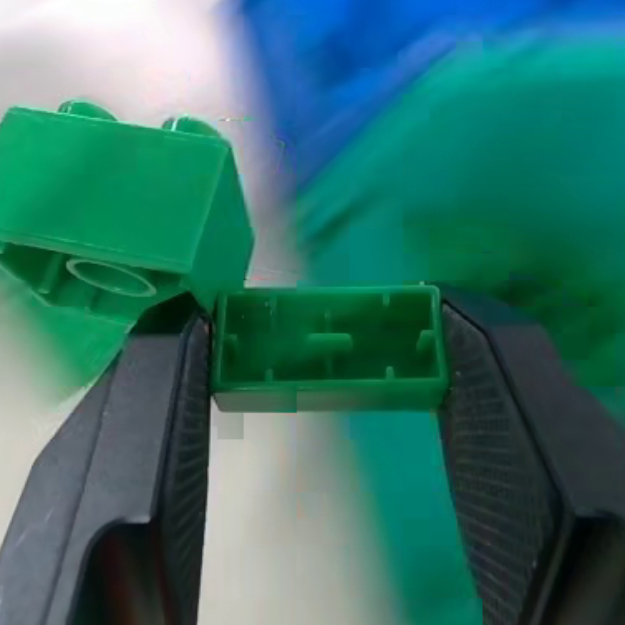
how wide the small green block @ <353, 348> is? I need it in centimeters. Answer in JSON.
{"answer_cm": 1.7}
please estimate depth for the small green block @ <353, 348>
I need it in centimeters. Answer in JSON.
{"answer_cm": 8.9}
